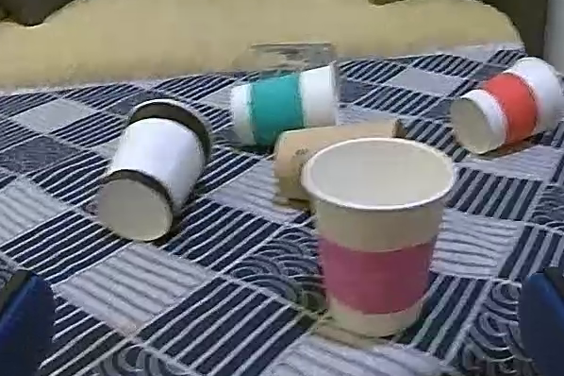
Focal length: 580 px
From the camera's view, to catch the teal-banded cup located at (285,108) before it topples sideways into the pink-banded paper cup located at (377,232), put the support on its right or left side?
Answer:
right
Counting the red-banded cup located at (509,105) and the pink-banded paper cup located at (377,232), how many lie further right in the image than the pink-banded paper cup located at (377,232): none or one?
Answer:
one
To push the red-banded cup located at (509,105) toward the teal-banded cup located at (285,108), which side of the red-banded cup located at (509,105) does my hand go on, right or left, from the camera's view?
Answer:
right
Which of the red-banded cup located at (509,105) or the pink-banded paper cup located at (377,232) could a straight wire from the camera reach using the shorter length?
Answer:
the pink-banded paper cup
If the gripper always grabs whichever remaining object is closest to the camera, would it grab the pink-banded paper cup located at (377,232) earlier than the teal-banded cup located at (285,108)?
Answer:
yes
